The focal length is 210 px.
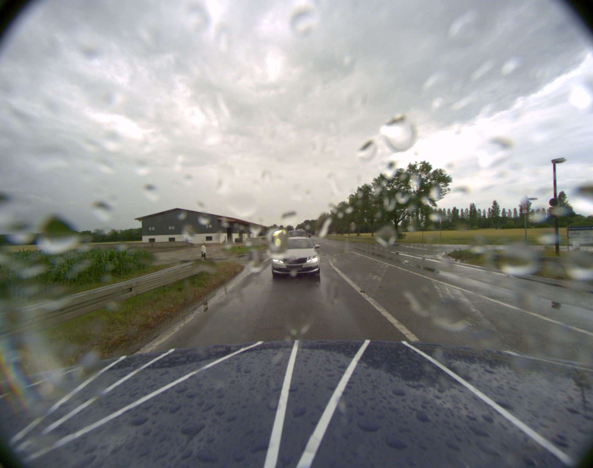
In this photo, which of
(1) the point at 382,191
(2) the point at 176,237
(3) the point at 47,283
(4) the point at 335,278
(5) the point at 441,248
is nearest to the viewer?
(4) the point at 335,278

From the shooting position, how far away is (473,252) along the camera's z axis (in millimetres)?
13043

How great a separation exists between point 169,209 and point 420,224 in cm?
6155

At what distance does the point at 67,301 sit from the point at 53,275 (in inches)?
79.5

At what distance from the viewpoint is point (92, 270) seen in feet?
33.6

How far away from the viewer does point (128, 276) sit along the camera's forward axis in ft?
40.1

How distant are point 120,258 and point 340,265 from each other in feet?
40.9

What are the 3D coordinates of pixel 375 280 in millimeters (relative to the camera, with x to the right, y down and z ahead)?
(2623, 1482, 6995)

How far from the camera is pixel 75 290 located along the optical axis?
362 inches

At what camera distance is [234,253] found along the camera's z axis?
2483cm

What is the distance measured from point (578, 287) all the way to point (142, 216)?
74.2 meters

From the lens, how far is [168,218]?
59.8m

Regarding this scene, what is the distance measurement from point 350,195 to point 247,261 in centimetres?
5394

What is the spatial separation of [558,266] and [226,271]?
474 inches

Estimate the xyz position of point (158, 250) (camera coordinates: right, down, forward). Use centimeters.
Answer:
(-2419, 252, 3623)

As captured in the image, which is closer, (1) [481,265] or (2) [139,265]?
(1) [481,265]

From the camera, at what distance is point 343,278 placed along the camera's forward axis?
7547 millimetres

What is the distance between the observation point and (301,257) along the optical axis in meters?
7.31

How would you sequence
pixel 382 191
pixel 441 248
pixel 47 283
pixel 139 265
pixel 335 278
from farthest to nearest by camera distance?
pixel 382 191, pixel 441 248, pixel 139 265, pixel 47 283, pixel 335 278

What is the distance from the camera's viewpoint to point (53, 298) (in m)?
8.41

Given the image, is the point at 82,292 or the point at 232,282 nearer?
the point at 232,282

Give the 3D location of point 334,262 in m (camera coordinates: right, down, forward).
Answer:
(2.01, 1.43, 11.30)

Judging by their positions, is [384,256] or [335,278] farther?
[384,256]
